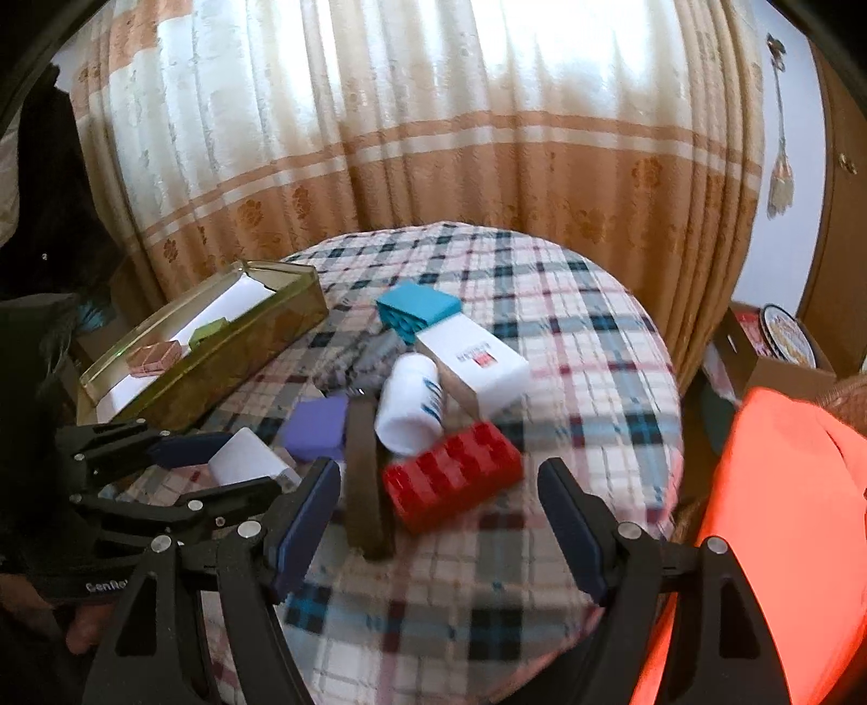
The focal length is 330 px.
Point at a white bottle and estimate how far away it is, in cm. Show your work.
Location: (407, 427)
Edge pixels: (379, 403), (443, 406)
Apparent span = sqrt((443 - 379)**2 + (406 - 403)**2) = 64 px
Physical span ~ 3.4 cm
Depth = focal length * physical span / apparent span = 330 * 3.4 / 64 = 17.5 cm
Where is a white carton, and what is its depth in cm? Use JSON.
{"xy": [483, 373], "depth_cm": 19.0}
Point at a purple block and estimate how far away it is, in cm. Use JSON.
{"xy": [311, 434], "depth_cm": 18.3}
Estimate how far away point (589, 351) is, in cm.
21.8
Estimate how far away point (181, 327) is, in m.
0.339
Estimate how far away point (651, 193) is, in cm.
54.5
